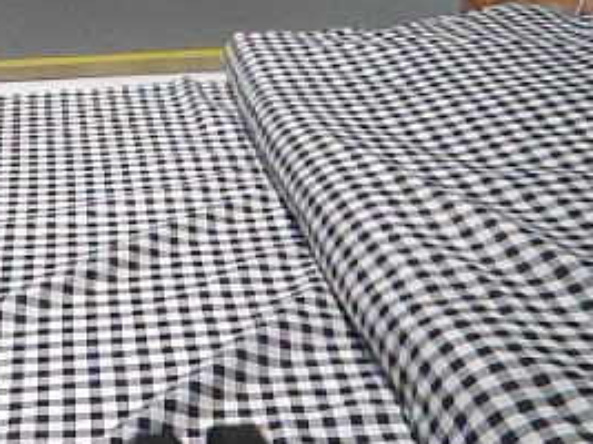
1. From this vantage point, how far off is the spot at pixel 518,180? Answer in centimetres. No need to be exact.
103 centimetres
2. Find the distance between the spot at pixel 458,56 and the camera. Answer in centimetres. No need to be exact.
131 centimetres
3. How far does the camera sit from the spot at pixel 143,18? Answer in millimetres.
3426 millimetres
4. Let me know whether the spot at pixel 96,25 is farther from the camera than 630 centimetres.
No
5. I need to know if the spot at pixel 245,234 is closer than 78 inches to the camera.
Yes
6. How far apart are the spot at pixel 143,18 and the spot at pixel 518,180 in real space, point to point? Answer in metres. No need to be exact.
2.56 metres
